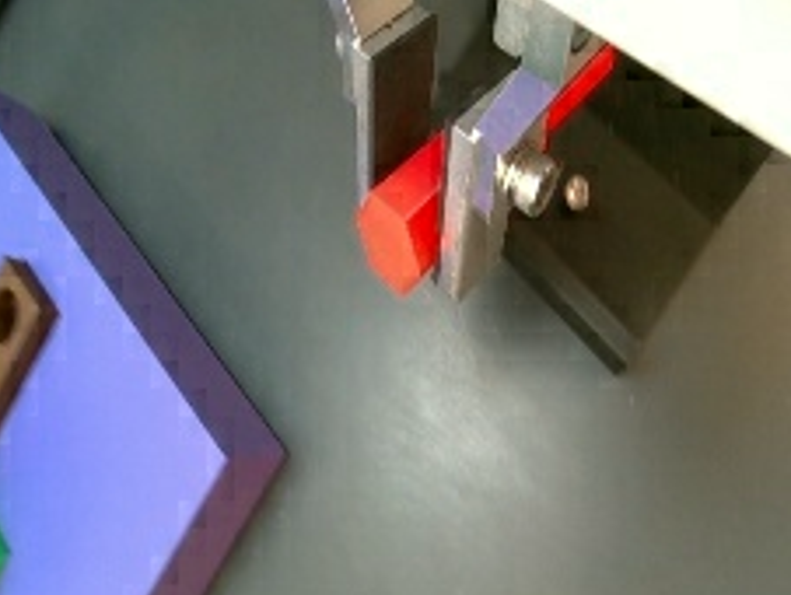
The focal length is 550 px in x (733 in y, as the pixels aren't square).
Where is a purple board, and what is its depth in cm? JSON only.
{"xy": [127, 467], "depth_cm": 22.9}
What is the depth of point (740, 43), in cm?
6.2
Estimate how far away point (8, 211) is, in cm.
26.3
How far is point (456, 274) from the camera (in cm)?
13.4
